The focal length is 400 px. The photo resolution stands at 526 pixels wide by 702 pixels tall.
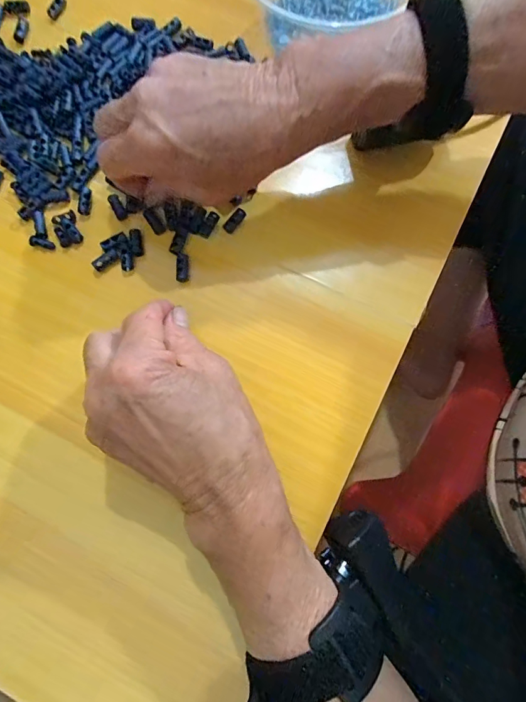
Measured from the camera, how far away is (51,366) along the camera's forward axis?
26.2 cm

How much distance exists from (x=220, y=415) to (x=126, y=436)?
4.4 cm

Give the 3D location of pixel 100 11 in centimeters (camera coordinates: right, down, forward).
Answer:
(-13.6, -28.5, 33.4)

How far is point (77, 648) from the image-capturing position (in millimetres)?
224

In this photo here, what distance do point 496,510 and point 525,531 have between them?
0.088ft

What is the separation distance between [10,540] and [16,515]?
14 millimetres

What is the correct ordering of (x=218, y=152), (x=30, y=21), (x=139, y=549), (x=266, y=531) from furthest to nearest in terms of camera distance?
(x=30, y=21) > (x=139, y=549) > (x=218, y=152) > (x=266, y=531)

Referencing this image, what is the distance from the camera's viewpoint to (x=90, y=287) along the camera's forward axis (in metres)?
0.275

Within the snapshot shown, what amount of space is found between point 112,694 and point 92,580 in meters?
0.058

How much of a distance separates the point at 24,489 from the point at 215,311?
0.528 feet

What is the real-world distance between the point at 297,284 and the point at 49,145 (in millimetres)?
210

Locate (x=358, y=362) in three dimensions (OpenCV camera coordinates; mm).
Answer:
(62, 8, 258)

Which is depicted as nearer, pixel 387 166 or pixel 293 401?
pixel 293 401

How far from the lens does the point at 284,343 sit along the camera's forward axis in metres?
0.262

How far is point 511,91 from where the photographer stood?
215 millimetres

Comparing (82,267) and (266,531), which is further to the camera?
(82,267)

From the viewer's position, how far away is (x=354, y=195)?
0.939ft

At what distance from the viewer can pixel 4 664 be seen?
222 mm

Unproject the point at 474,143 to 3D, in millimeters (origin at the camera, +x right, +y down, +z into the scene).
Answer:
(154, -151, 289)

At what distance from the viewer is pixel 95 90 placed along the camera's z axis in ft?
0.997

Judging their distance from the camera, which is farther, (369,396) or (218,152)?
(369,396)

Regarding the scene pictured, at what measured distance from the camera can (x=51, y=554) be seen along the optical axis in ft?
0.770

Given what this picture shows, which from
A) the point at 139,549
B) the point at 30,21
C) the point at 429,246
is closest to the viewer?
the point at 139,549
